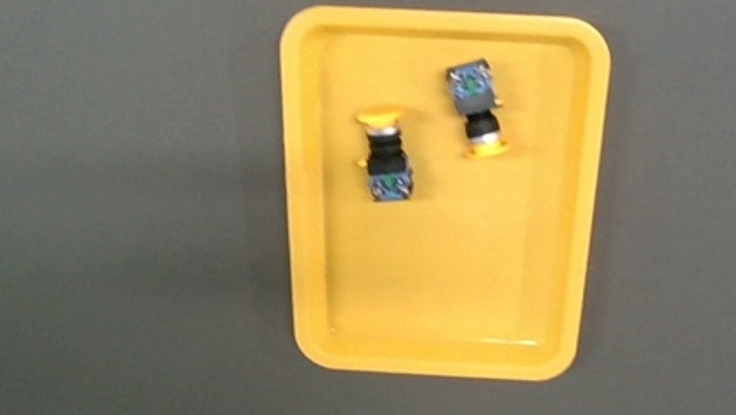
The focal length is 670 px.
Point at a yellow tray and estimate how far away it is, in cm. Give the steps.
Location: (445, 296)
Edge pixels: (429, 374), (447, 13)
Size in the image = √((447 − 429)² + (374 − 13)²) = 361 px
Real size ≈ 33.6 cm
Depth = focal length × real size / size in the image = 670 × 33.6 / 361 = 62.4 cm
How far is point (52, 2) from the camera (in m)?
0.57
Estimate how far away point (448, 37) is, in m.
0.56
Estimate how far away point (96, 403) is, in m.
0.71
